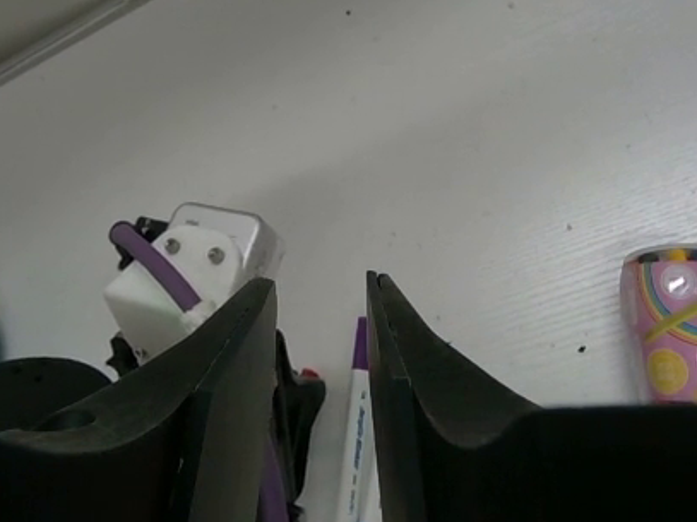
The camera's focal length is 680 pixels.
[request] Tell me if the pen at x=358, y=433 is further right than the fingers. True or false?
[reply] true
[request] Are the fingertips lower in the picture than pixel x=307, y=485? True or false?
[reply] False.
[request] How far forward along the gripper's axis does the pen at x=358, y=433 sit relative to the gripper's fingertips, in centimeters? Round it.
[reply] Approximately 6 cm.
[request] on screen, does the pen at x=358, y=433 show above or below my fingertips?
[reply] Below.
